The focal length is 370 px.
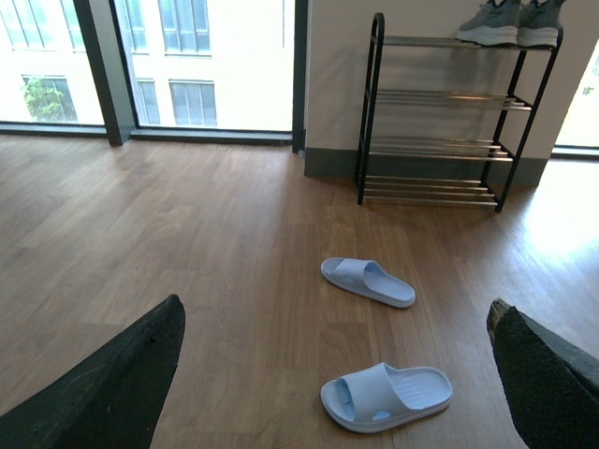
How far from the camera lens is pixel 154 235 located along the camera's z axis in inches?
41.62

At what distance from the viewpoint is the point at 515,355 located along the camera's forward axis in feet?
0.28

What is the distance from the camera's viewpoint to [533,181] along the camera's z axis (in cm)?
136.1

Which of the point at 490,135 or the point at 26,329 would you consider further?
the point at 490,135

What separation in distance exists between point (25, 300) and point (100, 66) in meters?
1.12

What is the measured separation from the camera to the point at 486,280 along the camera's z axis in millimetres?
909

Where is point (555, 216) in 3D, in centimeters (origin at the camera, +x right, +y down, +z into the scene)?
(81.1, -4.1, 117.2)

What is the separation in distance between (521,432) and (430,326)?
748 millimetres

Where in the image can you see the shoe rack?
(435, 149)

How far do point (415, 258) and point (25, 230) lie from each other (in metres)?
1.10

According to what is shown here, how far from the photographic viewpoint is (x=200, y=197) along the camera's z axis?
1.25 metres

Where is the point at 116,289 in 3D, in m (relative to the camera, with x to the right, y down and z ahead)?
(-0.427, 0.140, 0.868)

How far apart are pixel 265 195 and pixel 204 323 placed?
0.58 metres

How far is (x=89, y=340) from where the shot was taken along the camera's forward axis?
0.74 metres

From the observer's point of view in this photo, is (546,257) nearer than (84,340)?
No

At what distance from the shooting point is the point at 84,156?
154.1cm

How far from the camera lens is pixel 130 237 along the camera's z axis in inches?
41.25

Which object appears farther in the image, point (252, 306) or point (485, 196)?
point (485, 196)
